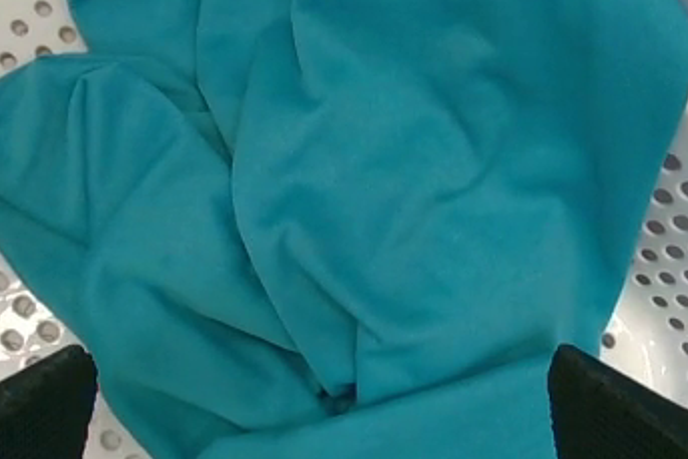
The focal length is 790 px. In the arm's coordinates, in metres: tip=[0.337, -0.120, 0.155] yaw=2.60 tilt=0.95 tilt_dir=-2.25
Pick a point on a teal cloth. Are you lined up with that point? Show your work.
Teal cloth: pixel (335, 175)
Where the gripper would land if lowered straight down: (256, 344)
Error right in the image ≈ 0.024 m
Error up in the image ≈ 0.054 m
Image right, in the arm's axes = (cos(yaw), sin(yaw)) = (cos(2.60), sin(2.60)) = (-0.857, 0.516)
Image up, in the arm's axes = (-sin(yaw), cos(yaw)) = (-0.516, -0.857)
Move = error right × image right + error up × image up = 0.024 × (-0.857, 0.516) + 0.054 × (-0.516, -0.857) = (-0.048, -0.034) m
Goal = tip + move = (0.337, -0.120) + (-0.048, -0.034) = (0.289, -0.154) m
Length of the move = √((-0.048)² + (-0.034)²) = 0.059 m
Lined up (within 0.02 m)? 0.059 ≥ 0.02, so no
